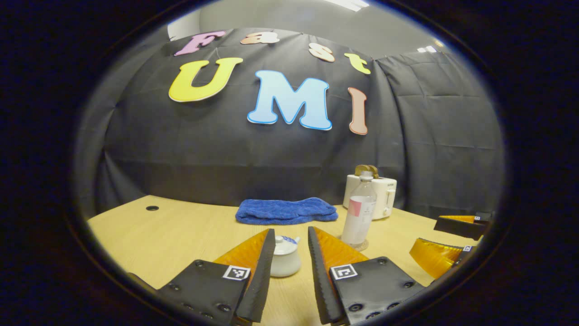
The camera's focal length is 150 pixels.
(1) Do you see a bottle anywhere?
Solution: Yes.
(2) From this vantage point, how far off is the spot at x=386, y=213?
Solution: About 0.445 m.
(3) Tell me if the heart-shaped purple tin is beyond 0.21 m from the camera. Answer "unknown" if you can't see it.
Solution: unknown
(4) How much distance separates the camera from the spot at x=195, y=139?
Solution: About 0.502 m.
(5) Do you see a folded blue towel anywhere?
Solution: Yes.
